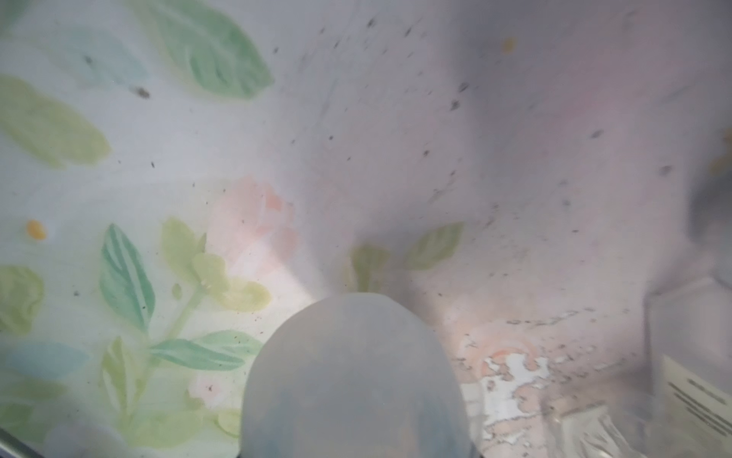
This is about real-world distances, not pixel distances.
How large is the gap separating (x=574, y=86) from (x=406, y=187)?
7.6 centimetres

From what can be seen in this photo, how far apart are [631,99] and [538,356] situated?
4.61 inches

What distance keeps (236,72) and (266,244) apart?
2.57 inches

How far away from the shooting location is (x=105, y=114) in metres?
0.102

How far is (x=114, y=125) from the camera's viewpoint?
0.103 metres

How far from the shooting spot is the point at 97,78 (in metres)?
0.099

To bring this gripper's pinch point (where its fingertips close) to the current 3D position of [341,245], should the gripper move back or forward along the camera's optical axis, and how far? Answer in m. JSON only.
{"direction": "forward", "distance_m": 0.025}

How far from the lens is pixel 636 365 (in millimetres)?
142

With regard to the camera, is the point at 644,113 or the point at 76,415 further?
the point at 76,415

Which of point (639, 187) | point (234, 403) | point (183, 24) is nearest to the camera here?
point (183, 24)

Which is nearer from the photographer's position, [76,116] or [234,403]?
[76,116]

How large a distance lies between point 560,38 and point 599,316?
0.403 ft

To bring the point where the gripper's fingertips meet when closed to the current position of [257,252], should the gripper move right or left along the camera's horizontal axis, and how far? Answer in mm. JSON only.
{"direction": "left", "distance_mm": 45}

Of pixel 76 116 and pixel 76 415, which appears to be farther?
pixel 76 415

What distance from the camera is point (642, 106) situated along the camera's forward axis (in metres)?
0.106

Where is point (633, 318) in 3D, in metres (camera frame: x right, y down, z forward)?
(0.145, 0.033, 0.134)

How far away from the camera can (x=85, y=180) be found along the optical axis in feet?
0.357

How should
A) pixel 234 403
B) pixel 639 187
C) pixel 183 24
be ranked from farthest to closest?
pixel 234 403, pixel 639 187, pixel 183 24

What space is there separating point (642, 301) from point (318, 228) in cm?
16.8

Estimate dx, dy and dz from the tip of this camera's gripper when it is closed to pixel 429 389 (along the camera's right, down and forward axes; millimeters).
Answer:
(28, -2, 2)

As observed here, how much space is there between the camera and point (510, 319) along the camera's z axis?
13.2 centimetres

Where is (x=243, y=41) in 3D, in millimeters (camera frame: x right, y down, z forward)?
(-42, -74, 97)

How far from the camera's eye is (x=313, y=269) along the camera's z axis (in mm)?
122

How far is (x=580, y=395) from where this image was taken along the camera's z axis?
14.7cm

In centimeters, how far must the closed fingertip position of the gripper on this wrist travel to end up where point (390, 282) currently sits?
5.1

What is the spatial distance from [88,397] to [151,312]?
68mm

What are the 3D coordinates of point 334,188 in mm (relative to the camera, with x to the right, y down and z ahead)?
(-10, -25, 112)
